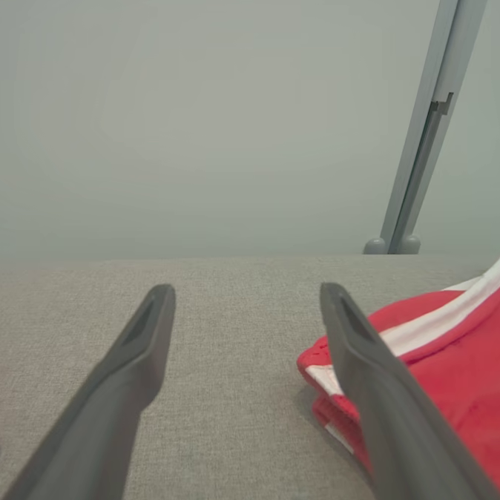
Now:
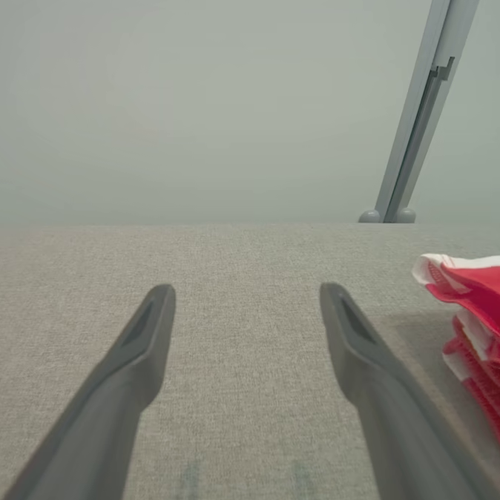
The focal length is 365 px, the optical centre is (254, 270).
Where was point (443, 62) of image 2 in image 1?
[443, 97]
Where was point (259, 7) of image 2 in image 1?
[266, 52]
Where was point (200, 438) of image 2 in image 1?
[219, 474]
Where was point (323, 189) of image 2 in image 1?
[329, 219]
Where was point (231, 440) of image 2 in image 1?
[248, 476]
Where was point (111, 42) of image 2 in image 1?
[127, 85]
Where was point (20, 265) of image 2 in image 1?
[42, 302]
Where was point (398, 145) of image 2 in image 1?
[401, 176]
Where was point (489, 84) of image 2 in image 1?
[487, 117]
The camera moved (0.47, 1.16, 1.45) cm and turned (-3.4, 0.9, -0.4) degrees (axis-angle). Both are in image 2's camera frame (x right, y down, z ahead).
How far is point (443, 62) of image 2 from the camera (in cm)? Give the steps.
Same point in image 1: (443, 97)
Lens distortion: too large to triangulate
Depth by eye ≈ 56.6 cm
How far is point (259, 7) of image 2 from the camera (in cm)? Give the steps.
Same point in image 1: (266, 52)
Lens distortion: too large to triangulate
Depth by eye ≈ 48.8 cm
